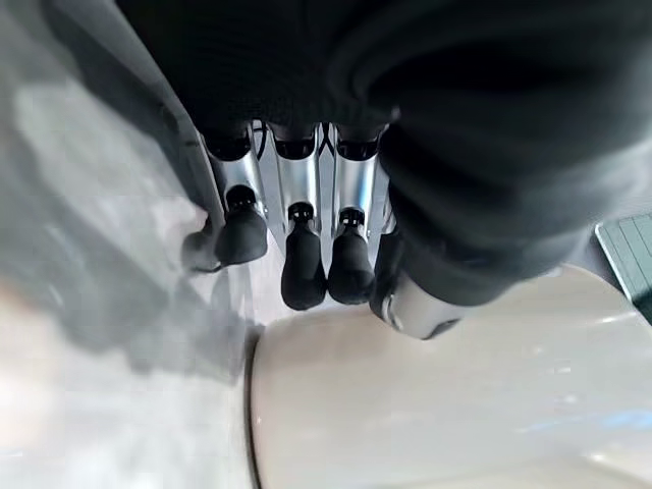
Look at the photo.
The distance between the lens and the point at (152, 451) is seven centimetres.
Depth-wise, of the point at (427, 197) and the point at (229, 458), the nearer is the point at (427, 197).
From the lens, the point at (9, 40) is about four centimetres away.
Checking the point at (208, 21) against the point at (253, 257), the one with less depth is the point at (208, 21).
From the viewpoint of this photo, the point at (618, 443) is fourteen centimetres away.
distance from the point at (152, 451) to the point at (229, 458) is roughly five centimetres
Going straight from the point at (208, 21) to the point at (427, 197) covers five centimetres.
